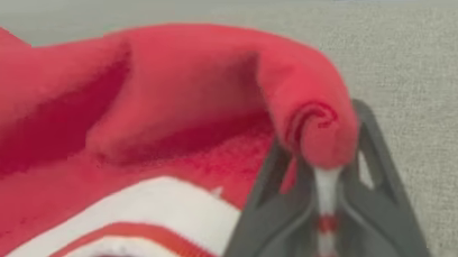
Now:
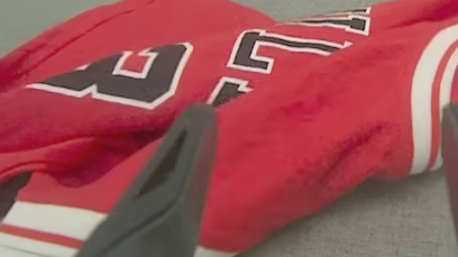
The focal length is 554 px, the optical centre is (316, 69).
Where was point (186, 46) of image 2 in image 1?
hidden
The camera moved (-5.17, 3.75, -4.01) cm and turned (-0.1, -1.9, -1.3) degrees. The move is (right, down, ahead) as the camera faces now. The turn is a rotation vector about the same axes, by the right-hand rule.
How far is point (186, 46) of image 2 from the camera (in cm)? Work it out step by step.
Same point in image 1: hidden, so can't triangulate
Depth by eye ≈ 25.5 cm
